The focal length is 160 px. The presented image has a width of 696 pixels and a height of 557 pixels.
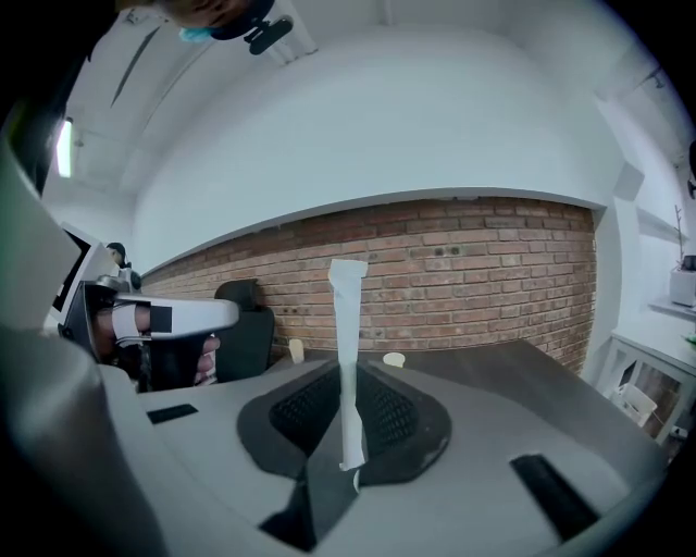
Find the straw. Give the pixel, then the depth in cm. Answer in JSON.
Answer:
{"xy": [348, 327], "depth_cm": 10.2}

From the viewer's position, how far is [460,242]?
1.937 ft

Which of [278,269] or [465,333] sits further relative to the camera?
[278,269]

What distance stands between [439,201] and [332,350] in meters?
0.826

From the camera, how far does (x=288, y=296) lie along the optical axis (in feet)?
2.655

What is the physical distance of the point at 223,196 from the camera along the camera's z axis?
0.735 m

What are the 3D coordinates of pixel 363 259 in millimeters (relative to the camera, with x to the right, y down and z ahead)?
(65, -87, 699)

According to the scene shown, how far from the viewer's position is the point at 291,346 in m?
0.667

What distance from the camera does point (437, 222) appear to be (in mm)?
608

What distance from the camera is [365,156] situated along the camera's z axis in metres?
0.537

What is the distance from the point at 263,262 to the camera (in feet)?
2.745

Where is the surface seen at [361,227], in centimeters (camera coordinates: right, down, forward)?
(5.6, -22.4, 69.0)

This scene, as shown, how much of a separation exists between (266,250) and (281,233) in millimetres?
127

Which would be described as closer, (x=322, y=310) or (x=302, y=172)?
(x=302, y=172)

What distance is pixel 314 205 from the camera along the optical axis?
0.601m

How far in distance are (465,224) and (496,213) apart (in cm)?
16.2

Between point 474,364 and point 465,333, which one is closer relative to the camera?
point 474,364

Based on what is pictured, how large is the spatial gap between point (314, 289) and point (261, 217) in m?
0.418
